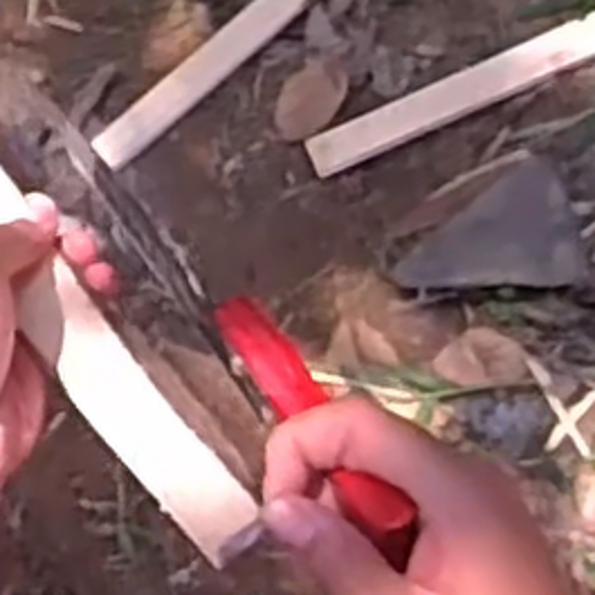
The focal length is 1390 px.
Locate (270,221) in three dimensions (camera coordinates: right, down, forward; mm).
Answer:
(-27, -76, 1382)

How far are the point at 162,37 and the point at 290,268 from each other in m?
0.268

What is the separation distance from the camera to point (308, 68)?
4.550 feet

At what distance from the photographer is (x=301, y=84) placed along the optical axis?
1.386 meters

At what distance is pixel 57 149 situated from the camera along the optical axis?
1362mm

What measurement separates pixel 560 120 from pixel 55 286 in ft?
2.952

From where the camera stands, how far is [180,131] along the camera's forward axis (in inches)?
54.71

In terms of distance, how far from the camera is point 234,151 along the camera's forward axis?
138.9 cm

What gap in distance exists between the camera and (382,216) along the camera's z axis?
1.370 meters

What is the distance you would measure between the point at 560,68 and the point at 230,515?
3.140 feet

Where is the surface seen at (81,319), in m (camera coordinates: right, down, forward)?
(-0.080, 0.008, 0.509)

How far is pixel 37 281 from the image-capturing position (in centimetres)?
52.2

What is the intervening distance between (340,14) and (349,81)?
0.083m

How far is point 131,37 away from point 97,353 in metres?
0.950

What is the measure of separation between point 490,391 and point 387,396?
3.83 inches

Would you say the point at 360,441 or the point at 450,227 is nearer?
the point at 360,441

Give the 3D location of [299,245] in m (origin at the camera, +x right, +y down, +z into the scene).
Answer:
(0.002, -0.051, 1.383)

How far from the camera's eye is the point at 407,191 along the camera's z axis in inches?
53.98

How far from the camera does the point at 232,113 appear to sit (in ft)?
4.560
